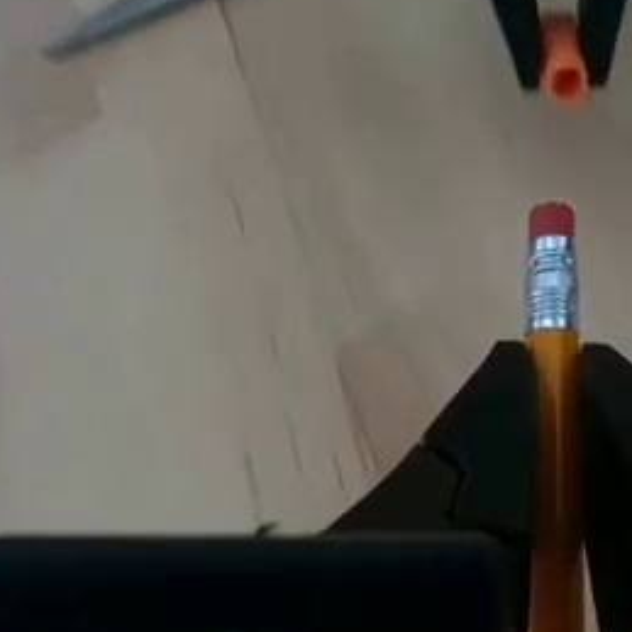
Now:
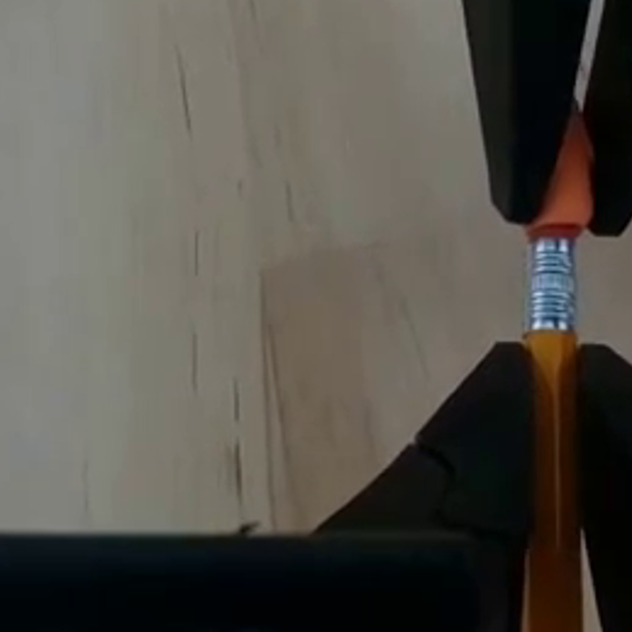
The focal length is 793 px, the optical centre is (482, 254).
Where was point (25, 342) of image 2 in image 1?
[151, 467]
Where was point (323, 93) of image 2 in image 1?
[355, 179]
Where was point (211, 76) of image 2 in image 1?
[255, 190]
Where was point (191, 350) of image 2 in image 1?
[291, 442]
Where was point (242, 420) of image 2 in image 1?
[349, 496]
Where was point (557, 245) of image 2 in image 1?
moved
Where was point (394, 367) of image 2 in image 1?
hidden
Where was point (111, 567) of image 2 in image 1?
on the gripper
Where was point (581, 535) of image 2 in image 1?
on the gripper
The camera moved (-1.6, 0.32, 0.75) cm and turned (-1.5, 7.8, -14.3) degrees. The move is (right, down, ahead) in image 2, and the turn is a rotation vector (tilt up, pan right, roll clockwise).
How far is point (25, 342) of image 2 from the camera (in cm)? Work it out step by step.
Same point in image 1: (151, 467)
Lens distortion: small
Corrected for the turn = (151, 467) rotated by (1.5, -7.8, 14.3) degrees = (-25, 352)
Disparity in x = -25 - 25 = -50 px
Pixels from centre = -25 - 482 = -507 px
Depth = (focal length * move right - pixels from centre * move ahead) / disparity = (793 * (-1.6) - (-507) * 0.75) / (-50) = (-1268.8 - (-380.25)) / (-50) = -888.55 / (-50) = 17.8 cm
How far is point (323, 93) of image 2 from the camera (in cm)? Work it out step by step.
Same point in image 1: (355, 179)
Lens distortion: small
Corrected for the turn = (355, 179) rotated by (1.5, -7.8, 14.3) degrees = (268, 112)
Disparity in x = 268 - 323 = -55 px
Pixels from centre = 268 - 482 = -214 px
Depth = (focal length * move right - pixels from centre * move ahead) / disparity = (793 * (-1.6) - (-214) * 0.75) / (-55) = (-1268.8 - (-160.5)) / (-55) = -1108.3 / (-55) = 20.2 cm
